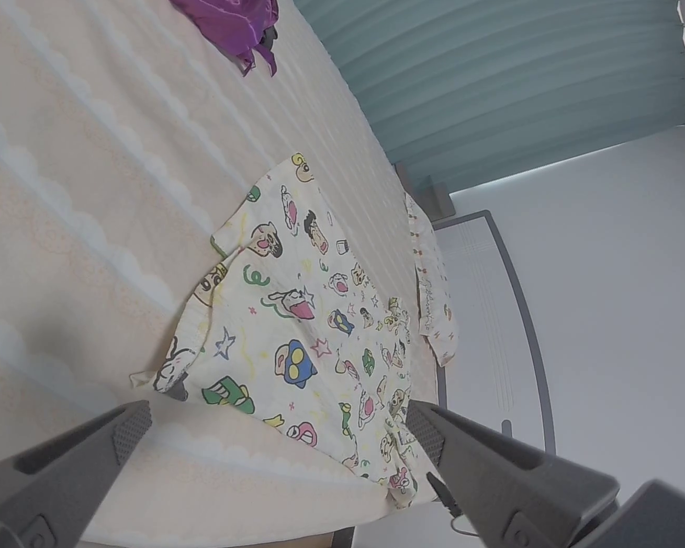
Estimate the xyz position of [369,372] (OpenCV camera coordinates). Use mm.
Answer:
(50, 165, 450)

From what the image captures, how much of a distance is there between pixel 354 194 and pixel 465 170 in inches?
60.31

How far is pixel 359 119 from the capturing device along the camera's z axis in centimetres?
102.7

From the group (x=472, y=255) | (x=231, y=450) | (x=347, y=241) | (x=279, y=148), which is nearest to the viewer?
(x=231, y=450)

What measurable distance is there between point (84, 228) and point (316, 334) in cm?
21.2

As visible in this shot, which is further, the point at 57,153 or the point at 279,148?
the point at 279,148

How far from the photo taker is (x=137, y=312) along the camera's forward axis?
0.131 meters

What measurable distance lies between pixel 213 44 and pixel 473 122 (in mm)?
1685

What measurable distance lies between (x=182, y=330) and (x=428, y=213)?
1829mm

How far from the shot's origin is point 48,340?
80 millimetres

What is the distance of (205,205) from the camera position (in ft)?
0.671

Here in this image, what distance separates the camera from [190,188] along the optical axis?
0.193 m

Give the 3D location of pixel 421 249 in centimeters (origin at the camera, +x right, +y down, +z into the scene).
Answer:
(33.9, -10.4, 117.0)

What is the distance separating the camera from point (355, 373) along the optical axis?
384mm

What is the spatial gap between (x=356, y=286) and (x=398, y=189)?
39.27 inches

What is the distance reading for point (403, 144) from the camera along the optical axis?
164.5cm

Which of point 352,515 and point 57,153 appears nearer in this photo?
point 57,153

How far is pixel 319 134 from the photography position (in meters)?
0.519

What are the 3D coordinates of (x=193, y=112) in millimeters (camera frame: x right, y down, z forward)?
(-137, -160, 212)

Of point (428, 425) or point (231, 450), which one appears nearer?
point (428, 425)

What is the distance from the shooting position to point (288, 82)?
1.499 ft

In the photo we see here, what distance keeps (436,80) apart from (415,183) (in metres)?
0.716

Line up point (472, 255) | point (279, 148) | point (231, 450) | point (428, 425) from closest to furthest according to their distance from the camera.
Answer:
1. point (428, 425)
2. point (231, 450)
3. point (279, 148)
4. point (472, 255)
